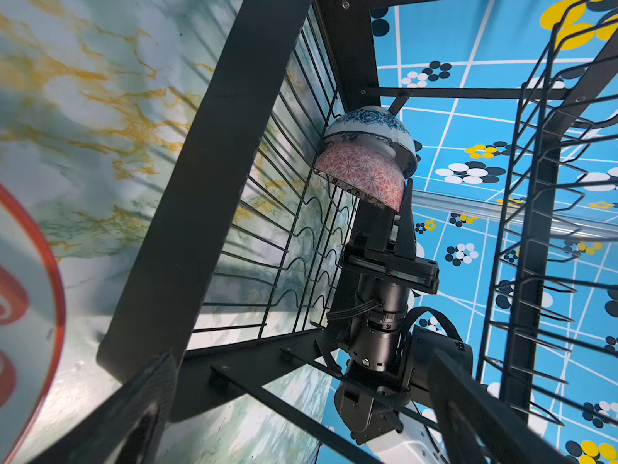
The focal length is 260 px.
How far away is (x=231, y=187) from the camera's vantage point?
4.85 inches

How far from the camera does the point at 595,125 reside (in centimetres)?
24.7

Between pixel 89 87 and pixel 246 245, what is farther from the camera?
pixel 246 245

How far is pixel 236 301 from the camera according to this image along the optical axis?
255 millimetres

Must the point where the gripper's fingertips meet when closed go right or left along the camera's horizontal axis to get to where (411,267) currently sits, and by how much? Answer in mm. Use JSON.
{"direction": "right", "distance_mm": 109}

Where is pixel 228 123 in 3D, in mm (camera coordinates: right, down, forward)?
(-43, -55, 135)

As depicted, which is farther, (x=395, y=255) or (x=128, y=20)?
(x=395, y=255)

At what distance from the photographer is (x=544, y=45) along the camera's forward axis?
29.3 centimetres

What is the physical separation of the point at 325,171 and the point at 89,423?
25.7 centimetres

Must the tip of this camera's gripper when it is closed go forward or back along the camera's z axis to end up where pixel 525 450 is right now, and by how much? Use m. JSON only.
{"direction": "back", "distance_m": 0.036}

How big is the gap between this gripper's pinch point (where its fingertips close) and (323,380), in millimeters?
675

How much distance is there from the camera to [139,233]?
0.148m

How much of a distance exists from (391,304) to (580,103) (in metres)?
0.228

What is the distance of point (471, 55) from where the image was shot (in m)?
0.327

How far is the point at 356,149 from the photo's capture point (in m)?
0.271

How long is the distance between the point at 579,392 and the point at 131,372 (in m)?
0.932

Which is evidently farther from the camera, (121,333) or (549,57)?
(549,57)

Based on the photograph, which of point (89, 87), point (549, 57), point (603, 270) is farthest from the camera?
point (603, 270)

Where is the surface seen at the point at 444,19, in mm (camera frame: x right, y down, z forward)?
(154, -227, 293)

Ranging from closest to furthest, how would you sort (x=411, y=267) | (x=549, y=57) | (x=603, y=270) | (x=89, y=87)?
(x=89, y=87), (x=549, y=57), (x=411, y=267), (x=603, y=270)

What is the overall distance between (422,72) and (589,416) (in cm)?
81.8

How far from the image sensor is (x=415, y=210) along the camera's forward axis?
84.7cm

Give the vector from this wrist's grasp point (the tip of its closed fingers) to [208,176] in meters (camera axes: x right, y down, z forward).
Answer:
(-0.047, -0.073, 0.032)

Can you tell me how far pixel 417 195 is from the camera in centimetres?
82.5

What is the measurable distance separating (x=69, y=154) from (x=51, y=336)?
0.076 m

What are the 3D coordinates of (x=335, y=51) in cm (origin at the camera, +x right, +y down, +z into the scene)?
(2.7, -17.8, 26.5)

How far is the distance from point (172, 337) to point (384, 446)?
0.310 meters
